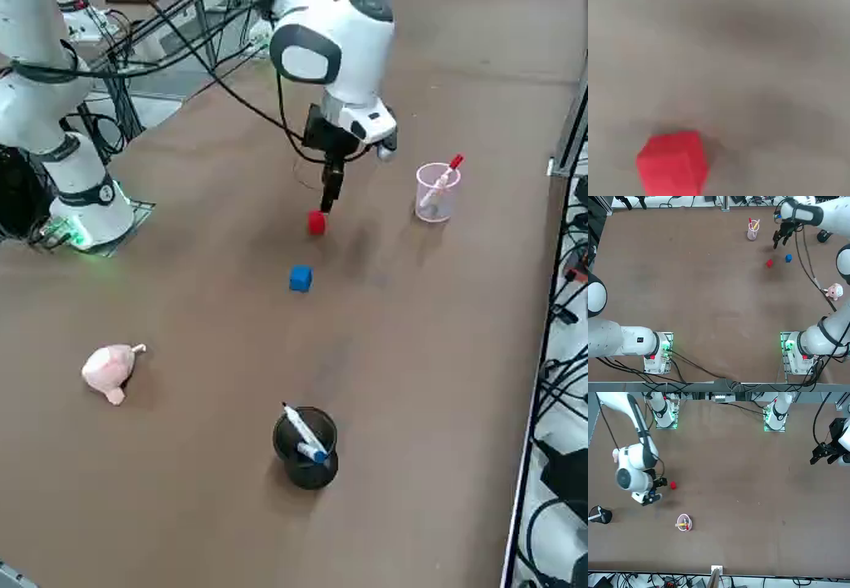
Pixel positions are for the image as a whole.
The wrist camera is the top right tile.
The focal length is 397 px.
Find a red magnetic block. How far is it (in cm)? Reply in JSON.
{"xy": [673, 164], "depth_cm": 25.1}
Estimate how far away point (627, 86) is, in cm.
26.6
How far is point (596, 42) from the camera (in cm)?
25.6
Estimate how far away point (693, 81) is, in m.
0.26
